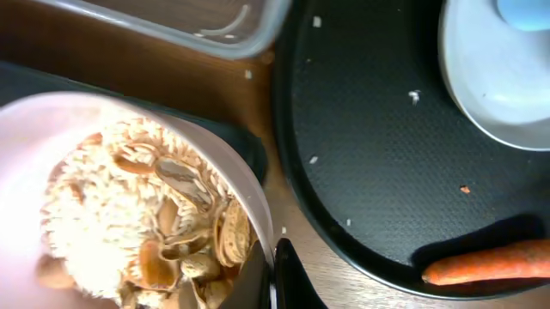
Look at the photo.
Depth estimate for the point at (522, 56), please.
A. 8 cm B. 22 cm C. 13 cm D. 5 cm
B. 22 cm
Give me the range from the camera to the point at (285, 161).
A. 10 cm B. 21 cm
B. 21 cm
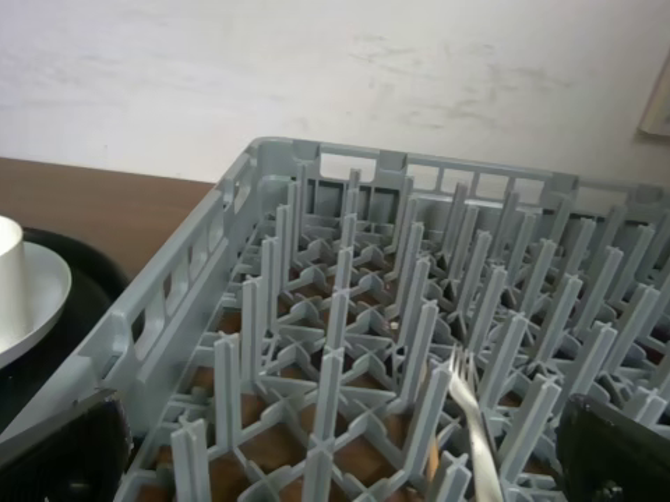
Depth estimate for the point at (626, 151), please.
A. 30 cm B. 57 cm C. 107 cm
B. 57 cm
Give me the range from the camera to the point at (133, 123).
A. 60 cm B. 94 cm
A. 60 cm
